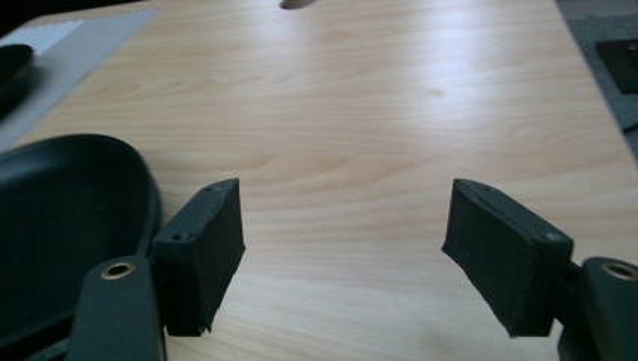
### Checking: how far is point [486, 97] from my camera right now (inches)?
8.5

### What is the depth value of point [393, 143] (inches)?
8.2

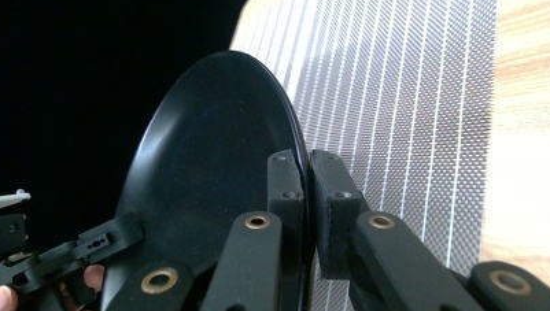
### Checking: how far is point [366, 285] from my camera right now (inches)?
2.7

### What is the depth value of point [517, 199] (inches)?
4.9

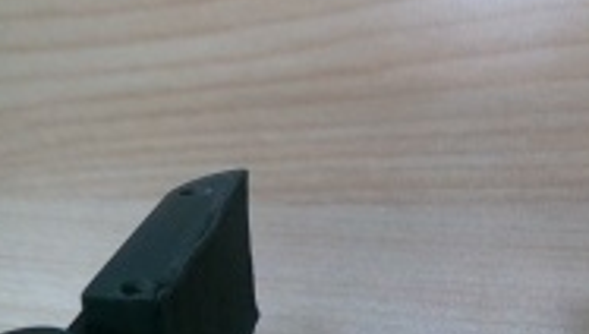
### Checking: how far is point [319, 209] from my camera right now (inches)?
5.3

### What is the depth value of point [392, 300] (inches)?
4.8

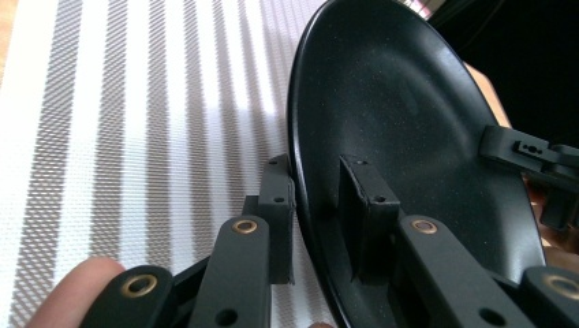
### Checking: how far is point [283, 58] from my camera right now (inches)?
9.9

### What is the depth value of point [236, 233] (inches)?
2.7

